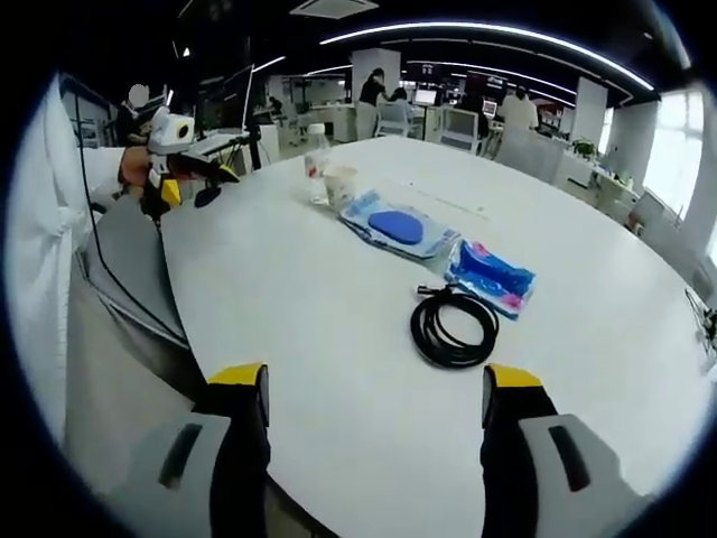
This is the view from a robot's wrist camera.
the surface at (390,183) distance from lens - 24in
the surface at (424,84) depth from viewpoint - 113in
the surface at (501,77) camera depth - 85in
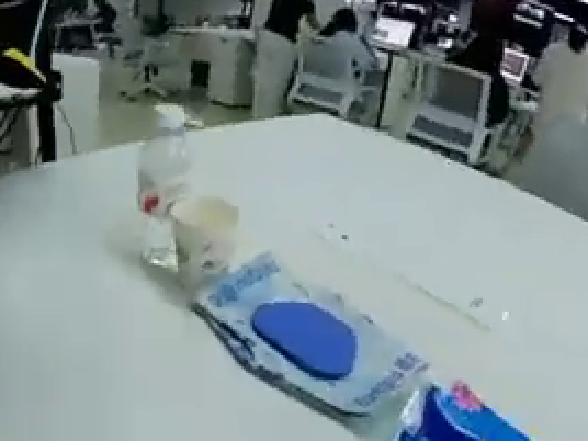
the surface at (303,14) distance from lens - 138in
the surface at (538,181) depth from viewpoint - 59in
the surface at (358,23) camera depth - 137in
